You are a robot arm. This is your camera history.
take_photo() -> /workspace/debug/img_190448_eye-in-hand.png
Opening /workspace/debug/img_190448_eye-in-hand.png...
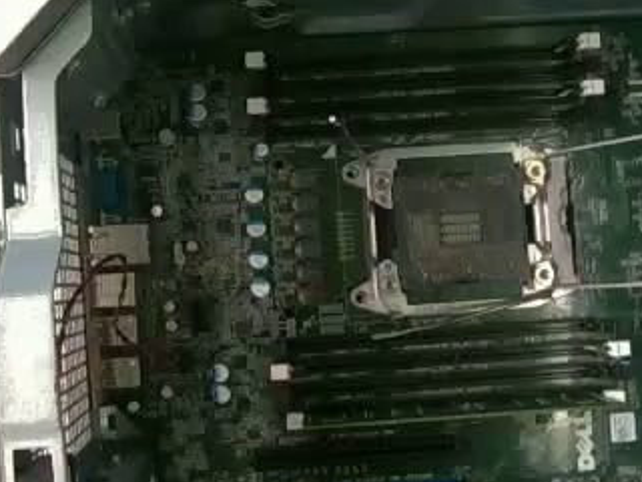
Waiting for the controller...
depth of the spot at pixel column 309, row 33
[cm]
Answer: 36.0 centimetres
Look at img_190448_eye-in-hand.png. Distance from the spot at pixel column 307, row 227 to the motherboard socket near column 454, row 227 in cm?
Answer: 6.7 centimetres
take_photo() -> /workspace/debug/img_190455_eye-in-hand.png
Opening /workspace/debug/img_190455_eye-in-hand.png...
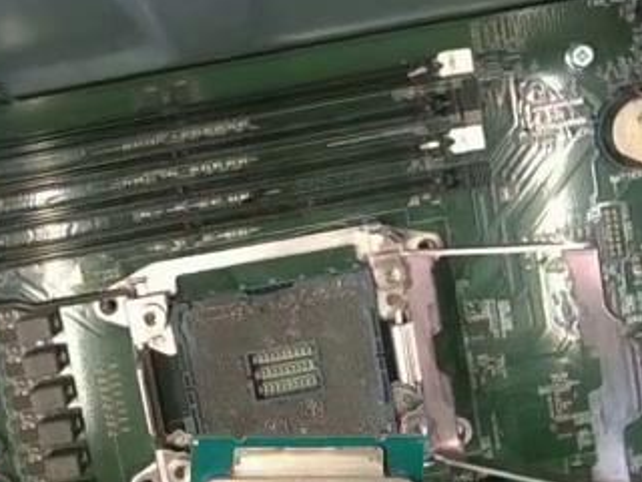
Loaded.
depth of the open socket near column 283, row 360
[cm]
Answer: 23.5 centimetres
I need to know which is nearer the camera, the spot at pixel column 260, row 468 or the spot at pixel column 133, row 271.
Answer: The spot at pixel column 260, row 468
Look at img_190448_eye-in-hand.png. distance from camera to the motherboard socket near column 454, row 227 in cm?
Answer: 36.4 centimetres
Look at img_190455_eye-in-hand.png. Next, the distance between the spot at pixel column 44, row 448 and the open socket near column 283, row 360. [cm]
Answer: 7.7 centimetres
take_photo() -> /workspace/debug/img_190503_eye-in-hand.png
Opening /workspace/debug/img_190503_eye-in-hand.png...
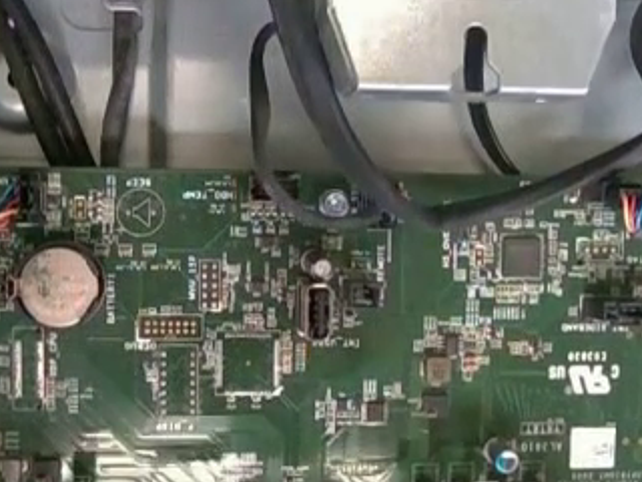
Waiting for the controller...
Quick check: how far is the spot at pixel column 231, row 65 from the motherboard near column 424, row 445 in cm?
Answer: 11.8 centimetres
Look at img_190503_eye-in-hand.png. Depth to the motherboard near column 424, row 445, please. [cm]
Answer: 22.1 centimetres
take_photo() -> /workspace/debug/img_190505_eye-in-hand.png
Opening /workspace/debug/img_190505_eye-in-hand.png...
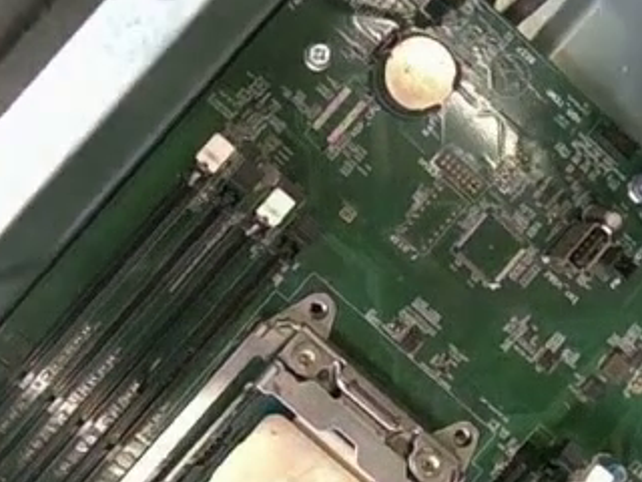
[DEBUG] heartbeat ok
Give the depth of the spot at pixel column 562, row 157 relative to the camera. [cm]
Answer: 23.6 centimetres
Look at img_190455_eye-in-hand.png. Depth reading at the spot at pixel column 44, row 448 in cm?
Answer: 23.2 centimetres
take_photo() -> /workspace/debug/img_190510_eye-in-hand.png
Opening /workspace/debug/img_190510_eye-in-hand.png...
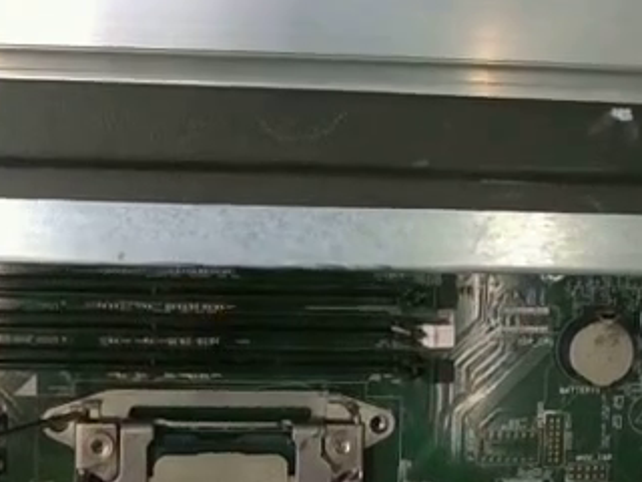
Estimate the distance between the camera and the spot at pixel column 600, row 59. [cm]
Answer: 27.8 centimetres
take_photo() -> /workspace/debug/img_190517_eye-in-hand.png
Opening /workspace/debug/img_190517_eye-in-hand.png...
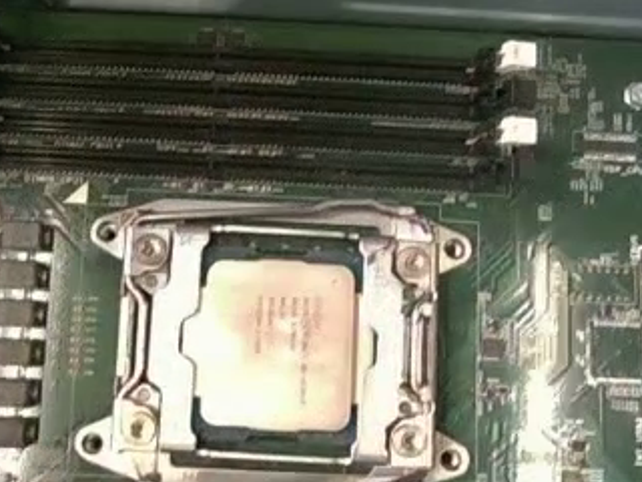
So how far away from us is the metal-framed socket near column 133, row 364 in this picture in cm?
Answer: 20.8 centimetres
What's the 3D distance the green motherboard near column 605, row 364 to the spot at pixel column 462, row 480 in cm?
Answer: 5.1 centimetres
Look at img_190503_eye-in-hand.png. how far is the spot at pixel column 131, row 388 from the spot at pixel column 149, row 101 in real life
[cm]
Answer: 7.9 centimetres
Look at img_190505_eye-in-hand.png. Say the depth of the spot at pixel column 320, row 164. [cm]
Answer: 22.5 centimetres
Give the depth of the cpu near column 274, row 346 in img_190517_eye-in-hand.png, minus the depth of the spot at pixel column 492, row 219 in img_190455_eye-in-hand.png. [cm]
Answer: -3.2 centimetres
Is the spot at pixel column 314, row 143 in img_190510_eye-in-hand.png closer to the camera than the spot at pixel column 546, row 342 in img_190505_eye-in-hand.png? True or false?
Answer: True
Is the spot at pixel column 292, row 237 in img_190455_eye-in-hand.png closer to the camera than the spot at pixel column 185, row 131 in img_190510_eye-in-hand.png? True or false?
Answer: False
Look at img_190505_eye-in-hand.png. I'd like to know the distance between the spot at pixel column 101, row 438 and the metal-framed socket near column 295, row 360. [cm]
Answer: 5.9 centimetres
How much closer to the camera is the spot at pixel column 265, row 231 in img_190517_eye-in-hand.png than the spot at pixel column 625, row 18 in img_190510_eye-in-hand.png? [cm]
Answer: 6.5 centimetres
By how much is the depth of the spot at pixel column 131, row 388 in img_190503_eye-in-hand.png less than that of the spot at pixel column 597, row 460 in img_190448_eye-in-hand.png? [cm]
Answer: 15.9 centimetres
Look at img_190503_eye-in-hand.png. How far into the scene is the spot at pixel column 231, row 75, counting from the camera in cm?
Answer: 22.3 centimetres
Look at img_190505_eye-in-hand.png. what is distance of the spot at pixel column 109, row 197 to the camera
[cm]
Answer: 21.4 centimetres
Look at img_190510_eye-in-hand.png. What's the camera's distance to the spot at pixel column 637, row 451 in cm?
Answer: 25.6 centimetres
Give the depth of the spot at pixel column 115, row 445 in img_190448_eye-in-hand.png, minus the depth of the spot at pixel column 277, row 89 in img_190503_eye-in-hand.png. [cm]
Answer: 9.9 centimetres
